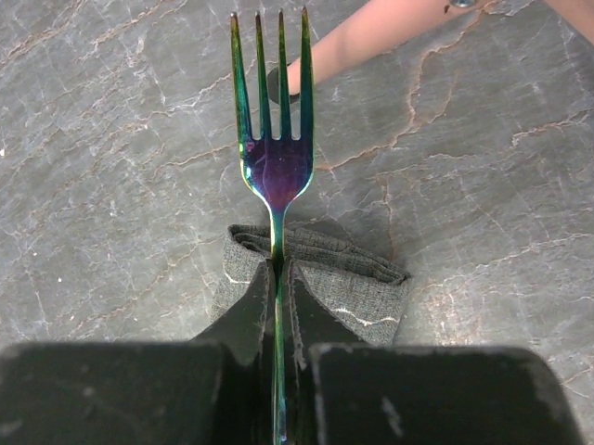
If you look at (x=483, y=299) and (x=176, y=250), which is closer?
(x=483, y=299)

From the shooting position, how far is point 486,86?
202 millimetres

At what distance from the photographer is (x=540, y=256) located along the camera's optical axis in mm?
205

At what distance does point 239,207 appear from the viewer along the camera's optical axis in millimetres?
236

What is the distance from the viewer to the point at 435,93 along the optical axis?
207mm

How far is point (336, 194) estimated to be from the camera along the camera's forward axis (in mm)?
223

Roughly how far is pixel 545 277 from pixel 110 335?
262 millimetres

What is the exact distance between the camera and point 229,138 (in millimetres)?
233

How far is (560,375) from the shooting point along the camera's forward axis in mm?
208

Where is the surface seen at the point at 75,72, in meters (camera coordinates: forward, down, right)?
(0.251, -0.096, -0.142)

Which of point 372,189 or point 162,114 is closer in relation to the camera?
point 372,189

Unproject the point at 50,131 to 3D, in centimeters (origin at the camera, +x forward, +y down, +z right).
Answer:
(25.9, -6.1, -16.3)

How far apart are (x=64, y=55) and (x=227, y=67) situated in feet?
0.371

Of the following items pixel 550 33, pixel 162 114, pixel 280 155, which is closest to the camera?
pixel 280 155

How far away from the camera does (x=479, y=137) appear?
0.673 feet

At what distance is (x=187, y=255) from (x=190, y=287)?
21mm
